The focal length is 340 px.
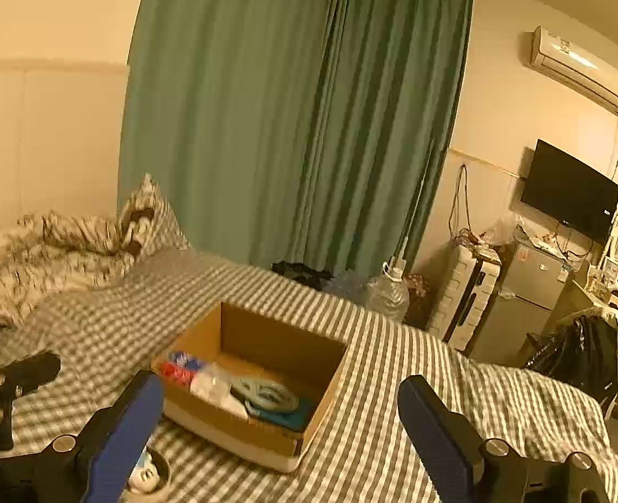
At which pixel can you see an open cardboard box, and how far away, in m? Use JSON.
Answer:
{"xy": [227, 425], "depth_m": 0.354}

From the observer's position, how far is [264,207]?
1.986 meters

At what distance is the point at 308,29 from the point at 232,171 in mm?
1092

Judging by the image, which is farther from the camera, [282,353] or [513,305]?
[513,305]

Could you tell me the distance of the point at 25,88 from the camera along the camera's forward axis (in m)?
0.487

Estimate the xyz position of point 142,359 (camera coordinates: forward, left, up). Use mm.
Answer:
(501, 281, -179)

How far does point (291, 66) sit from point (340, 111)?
59.2 centimetres

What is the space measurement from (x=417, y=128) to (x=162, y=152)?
1.675m

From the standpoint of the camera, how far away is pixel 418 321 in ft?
6.674

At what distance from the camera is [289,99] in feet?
6.007

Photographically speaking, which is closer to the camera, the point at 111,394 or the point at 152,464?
the point at 152,464

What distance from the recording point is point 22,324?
448 millimetres

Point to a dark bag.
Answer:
[582, 353]

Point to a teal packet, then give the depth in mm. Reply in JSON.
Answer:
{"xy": [287, 411], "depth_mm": 460}

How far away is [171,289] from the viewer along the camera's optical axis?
2.310ft

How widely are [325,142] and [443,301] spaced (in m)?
1.320

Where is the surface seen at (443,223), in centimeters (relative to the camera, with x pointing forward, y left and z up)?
(212.9, -90.2, 19.6)

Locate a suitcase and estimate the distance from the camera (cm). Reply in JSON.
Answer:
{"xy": [465, 294], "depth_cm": 175.3}

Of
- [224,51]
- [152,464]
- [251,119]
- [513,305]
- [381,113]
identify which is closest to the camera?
[152,464]

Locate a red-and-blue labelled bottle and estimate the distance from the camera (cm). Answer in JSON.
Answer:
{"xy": [181, 367], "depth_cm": 38.8}

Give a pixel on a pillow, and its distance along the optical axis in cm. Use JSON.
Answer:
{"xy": [156, 222], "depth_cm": 74.9}

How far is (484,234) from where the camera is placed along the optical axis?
1.962 metres

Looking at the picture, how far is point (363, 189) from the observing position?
91.06 inches
